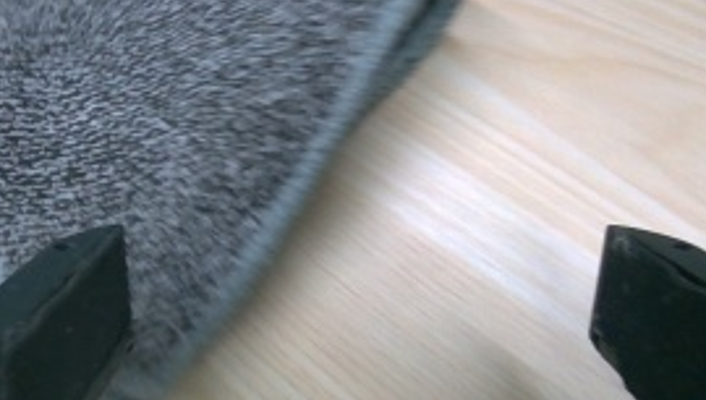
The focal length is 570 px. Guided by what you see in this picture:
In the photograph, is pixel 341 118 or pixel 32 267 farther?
pixel 341 118

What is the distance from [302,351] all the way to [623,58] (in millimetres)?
116

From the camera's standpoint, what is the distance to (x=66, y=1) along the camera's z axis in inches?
6.00

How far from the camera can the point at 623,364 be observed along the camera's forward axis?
0.290ft

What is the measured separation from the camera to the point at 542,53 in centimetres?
16.0

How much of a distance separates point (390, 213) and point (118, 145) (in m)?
0.07

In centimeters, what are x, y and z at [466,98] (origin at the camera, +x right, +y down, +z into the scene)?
(2.9, -2.7, 15.3)

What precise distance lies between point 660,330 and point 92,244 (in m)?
0.08

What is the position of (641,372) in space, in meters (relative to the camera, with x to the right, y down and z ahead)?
(0.042, 0.025, 0.084)

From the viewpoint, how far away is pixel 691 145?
0.478 feet

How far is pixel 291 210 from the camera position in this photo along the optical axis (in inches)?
4.93

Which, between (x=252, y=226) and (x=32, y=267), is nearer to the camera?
(x=32, y=267)

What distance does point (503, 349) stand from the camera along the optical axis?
120mm

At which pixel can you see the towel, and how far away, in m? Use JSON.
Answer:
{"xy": [113, 71], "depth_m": 0.141}

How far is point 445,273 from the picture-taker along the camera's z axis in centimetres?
12.8

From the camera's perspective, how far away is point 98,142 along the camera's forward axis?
13.3 centimetres

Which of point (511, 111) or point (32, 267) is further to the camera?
point (511, 111)

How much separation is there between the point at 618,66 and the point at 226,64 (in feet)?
0.34
